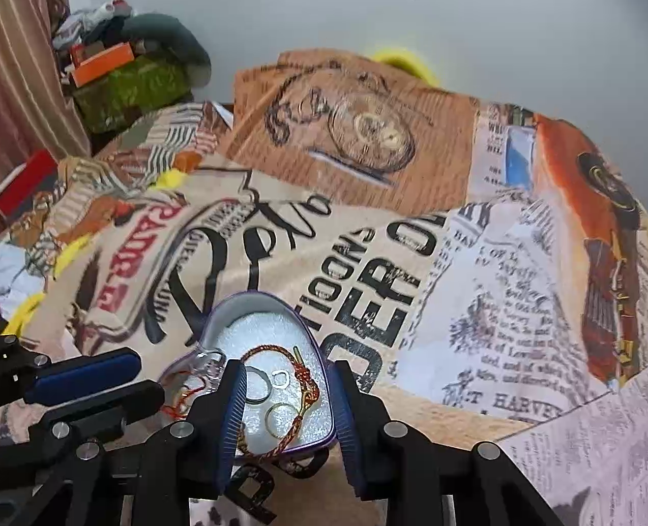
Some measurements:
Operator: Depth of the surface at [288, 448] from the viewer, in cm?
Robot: 12.9 cm
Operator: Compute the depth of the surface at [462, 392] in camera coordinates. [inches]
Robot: 6.5 in
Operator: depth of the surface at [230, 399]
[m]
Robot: 0.087 m
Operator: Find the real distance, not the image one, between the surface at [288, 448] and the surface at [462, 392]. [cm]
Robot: 10.8 cm
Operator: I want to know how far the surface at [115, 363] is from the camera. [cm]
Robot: 11.1 cm
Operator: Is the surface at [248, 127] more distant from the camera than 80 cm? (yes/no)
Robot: no
